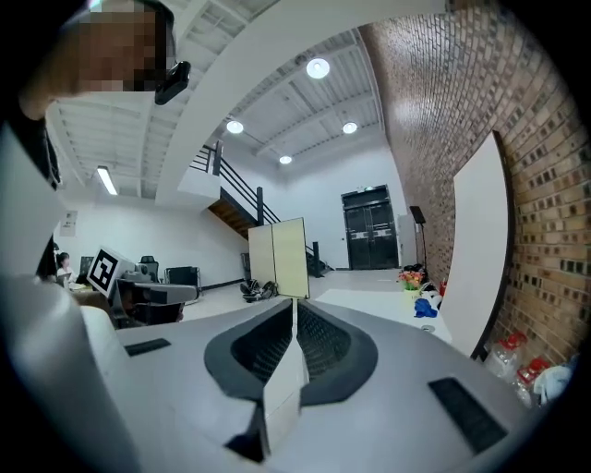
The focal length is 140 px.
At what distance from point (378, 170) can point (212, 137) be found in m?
6.69

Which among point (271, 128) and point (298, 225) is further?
point (271, 128)

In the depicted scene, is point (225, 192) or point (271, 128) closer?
point (225, 192)

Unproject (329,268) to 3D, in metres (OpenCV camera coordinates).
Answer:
(1.461, 1.547, 5.877)

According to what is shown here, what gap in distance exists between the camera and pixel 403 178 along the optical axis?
3.88m

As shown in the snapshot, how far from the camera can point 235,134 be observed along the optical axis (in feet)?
15.98

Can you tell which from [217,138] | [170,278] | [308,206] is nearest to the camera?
[170,278]

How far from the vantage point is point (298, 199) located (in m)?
6.86

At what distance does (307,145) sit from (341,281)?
6.26m

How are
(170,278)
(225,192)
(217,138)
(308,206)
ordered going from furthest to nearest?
(308,206), (217,138), (225,192), (170,278)

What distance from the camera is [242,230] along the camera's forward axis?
488.6cm

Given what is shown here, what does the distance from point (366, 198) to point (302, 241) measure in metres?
3.89

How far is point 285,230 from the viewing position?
3.26 meters

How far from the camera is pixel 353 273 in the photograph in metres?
4.87

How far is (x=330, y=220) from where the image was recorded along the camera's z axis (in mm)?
6039

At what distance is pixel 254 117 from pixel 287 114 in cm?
125.4

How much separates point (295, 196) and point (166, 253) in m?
5.85

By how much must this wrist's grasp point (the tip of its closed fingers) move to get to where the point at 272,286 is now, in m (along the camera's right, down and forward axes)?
(-0.553, 1.268, 3.148)

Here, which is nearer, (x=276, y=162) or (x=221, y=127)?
(x=221, y=127)

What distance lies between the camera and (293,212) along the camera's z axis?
6.98 meters

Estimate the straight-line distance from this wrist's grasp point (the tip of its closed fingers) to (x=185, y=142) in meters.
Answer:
2.12

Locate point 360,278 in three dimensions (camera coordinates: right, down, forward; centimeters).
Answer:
(207.8, 146.1, 410.5)

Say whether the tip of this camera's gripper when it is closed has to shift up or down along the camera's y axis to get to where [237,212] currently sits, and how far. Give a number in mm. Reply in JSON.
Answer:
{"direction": "up", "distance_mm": 665}

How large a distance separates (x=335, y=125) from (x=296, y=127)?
5.588 feet

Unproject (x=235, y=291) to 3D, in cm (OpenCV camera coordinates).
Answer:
(-177.3, 171.0, 370.2)

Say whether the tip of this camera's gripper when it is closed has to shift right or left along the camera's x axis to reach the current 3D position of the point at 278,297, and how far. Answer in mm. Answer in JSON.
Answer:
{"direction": "left", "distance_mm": 408}

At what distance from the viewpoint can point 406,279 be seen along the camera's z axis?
28.79 inches
